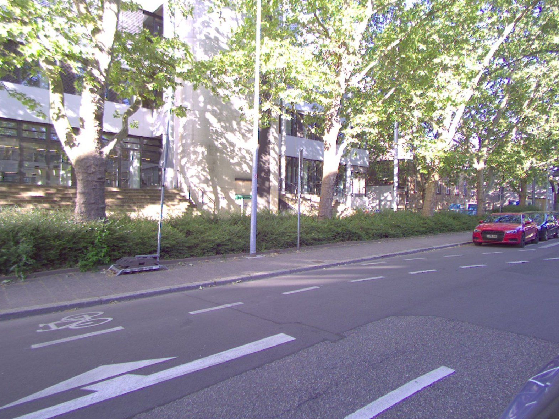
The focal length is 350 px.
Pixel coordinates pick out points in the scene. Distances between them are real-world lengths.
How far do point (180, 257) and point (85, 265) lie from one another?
7.53 ft

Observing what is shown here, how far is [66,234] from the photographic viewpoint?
7.06m

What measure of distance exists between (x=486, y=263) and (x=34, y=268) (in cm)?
1105

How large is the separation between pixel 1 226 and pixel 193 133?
12.7 metres

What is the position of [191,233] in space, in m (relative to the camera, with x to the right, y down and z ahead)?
(-2.53, 0.67, 9.91)

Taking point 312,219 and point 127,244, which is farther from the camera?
point 312,219

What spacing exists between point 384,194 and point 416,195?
6876 mm

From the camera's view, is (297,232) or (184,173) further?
(184,173)

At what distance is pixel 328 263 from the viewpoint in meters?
9.76

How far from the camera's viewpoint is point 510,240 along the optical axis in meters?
14.9

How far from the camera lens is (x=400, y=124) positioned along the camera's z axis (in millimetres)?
25131

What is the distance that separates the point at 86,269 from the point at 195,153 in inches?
472

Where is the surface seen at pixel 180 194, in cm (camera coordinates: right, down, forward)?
(-505, -72, 1759)

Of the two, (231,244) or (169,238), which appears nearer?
(169,238)

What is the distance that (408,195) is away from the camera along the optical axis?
49.0 m

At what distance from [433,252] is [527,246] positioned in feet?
16.8

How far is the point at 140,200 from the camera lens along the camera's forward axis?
15.5m

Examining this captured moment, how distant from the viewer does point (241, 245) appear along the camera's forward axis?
1030 centimetres

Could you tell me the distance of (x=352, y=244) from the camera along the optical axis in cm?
1331

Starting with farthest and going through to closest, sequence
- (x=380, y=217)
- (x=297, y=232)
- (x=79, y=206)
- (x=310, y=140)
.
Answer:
1. (x=310, y=140)
2. (x=380, y=217)
3. (x=297, y=232)
4. (x=79, y=206)

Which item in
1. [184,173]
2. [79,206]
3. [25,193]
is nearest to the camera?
[79,206]

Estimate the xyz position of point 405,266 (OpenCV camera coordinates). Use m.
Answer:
(3.21, 1.42, 9.31)

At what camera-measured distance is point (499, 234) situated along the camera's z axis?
1507 cm
